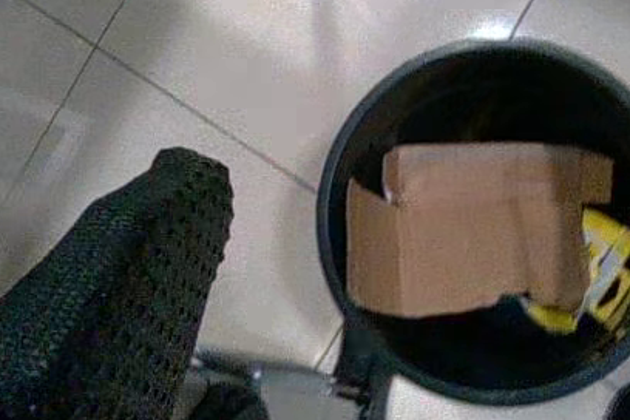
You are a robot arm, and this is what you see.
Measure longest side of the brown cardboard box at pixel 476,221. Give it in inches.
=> 7.9 in.
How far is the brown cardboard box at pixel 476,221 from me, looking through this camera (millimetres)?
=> 524 mm.
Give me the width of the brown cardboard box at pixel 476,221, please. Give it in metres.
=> 0.134 m.
